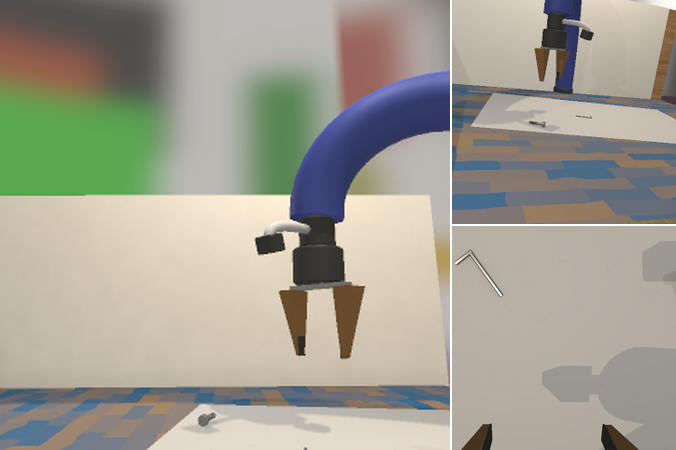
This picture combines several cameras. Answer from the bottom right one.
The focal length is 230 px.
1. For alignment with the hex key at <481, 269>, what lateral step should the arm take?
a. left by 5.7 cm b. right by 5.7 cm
a. left by 5.7 cm
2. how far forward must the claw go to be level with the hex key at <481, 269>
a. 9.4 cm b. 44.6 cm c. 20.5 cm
a. 9.4 cm
